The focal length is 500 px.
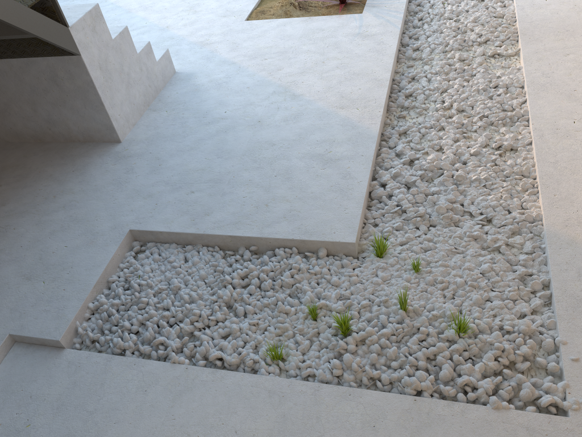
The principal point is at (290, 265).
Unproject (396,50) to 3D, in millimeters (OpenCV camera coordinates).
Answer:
(749, -1531, 3567)

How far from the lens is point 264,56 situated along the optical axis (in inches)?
149

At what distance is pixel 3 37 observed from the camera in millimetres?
2571

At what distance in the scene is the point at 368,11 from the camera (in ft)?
13.3

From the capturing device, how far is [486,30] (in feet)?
12.2

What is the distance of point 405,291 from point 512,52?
2375 mm

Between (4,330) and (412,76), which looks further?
(412,76)

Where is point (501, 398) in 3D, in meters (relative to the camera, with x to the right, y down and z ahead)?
(0.75, 0.47, 1.80)

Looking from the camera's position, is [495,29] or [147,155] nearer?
[147,155]

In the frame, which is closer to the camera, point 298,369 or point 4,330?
point 298,369

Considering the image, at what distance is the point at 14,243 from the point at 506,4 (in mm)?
3959

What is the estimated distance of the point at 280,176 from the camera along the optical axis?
2753 mm

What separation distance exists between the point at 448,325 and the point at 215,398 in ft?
3.20

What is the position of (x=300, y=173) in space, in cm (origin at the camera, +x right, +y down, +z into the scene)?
(5, -51, 274)

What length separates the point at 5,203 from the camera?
2982mm

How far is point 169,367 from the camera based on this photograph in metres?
2.08

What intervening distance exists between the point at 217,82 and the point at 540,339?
2.76 meters

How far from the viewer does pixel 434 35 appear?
379cm

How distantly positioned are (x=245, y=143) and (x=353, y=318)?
142 centimetres

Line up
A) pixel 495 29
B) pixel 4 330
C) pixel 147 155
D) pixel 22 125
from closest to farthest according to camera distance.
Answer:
1. pixel 4 330
2. pixel 147 155
3. pixel 22 125
4. pixel 495 29

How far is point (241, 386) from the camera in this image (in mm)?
1966

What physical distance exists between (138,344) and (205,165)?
1.19 meters

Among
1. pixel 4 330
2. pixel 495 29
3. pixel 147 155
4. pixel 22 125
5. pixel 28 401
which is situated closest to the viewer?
pixel 28 401
